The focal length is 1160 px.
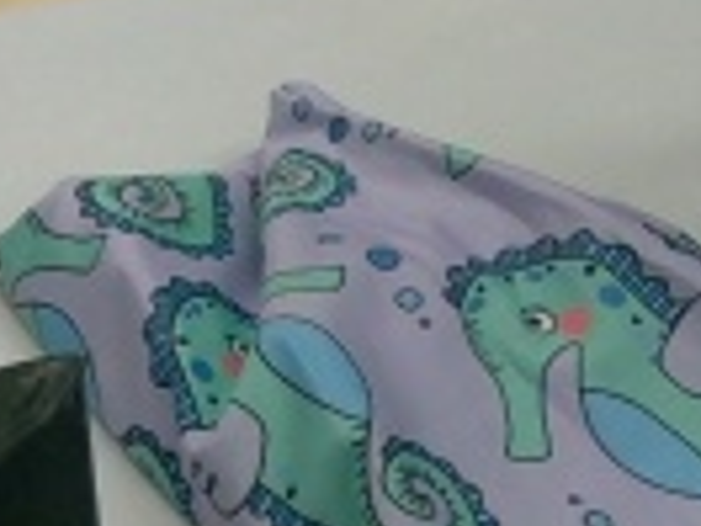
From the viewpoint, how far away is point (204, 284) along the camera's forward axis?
28.8 centimetres

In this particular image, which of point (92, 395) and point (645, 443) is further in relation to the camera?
point (92, 395)

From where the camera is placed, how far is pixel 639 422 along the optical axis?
250mm

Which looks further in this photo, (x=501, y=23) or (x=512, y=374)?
(x=501, y=23)

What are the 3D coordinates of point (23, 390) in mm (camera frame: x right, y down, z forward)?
(-24, 10, 89)

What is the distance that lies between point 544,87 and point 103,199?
20.8cm

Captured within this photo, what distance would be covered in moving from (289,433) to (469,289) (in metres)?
0.062

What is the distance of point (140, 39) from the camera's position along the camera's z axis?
0.447 meters

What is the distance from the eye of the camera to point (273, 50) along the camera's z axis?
1.473 feet

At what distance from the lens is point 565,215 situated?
11.15 inches

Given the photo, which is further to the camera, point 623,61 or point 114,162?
point 623,61

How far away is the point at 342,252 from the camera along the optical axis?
0.901 ft

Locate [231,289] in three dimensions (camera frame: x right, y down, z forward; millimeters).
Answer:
(-29, 7, 295)

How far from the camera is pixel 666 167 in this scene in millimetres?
405

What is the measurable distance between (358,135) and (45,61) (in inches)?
5.81

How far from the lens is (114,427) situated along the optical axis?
0.888 ft

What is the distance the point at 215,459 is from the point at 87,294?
0.066 m

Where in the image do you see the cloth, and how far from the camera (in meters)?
(570, 470), 0.242 meters
